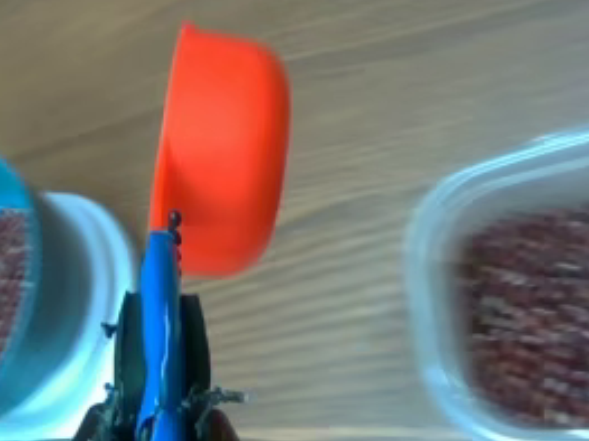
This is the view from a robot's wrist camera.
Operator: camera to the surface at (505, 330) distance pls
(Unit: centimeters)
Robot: 32.6 cm.
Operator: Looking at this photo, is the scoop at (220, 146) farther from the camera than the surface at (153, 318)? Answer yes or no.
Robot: Yes.
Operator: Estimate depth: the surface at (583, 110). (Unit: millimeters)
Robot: 376 mm.
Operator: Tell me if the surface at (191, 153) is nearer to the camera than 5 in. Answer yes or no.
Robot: No.
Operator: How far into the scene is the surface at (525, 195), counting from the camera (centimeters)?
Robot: 31.8 cm.
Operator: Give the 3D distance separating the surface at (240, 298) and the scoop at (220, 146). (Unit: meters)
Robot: 0.271 m.
